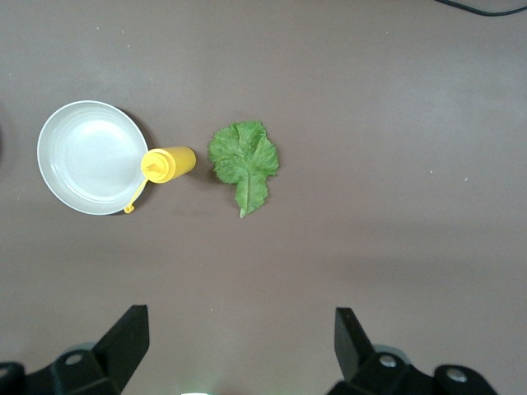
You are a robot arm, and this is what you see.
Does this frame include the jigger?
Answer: No.
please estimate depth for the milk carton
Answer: I can't spot any milk carton.
